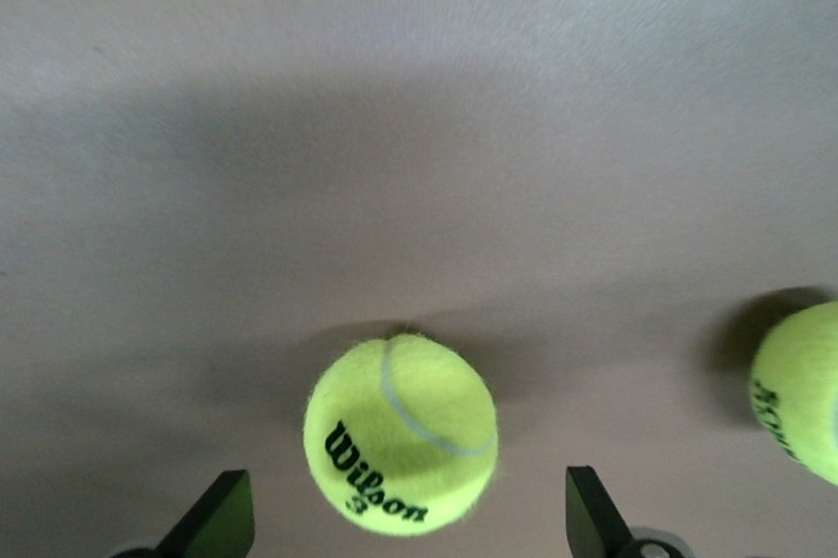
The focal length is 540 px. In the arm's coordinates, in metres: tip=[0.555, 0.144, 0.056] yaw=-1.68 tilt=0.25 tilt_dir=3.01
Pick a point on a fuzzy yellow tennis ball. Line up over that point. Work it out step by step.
Fuzzy yellow tennis ball: at (402, 435)
Where the gripper would land: (409, 478)
Offset right in the image ~ -0.002 m
Offset up in the image ~ 0.014 m
Image right, in the arm's axes = (cos(yaw), sin(yaw)) = (cos(-1.68), sin(-1.68)) = (-0.109, -0.994)
Image up, in the arm's axes = (-sin(yaw), cos(yaw)) = (0.994, -0.109)
Move = offset right * image right + offset up * image up = -0.002 * (-0.109, -0.994) + 0.014 * (0.994, -0.109) = (0.014, 0.000) m
Target = tip + move = (0.555, 0.144) + (0.014, 0.000) = (0.569, 0.144) m
Length of the move = sqrt(0.014**2 + 0.000**2) = 0.014 m
Already lined up (within 0.02 m)? 0.014 < 0.02, so yes
